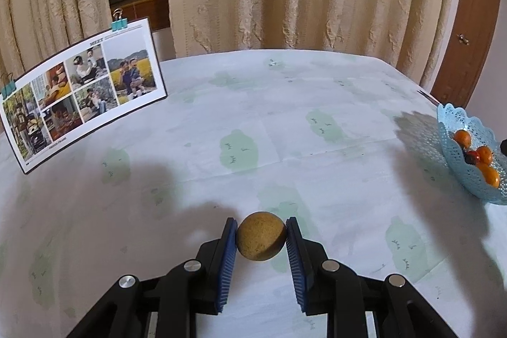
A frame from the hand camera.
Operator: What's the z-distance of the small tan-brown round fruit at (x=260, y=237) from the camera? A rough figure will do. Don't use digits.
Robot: eleven centimetres
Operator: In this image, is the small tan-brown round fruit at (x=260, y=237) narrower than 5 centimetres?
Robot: yes
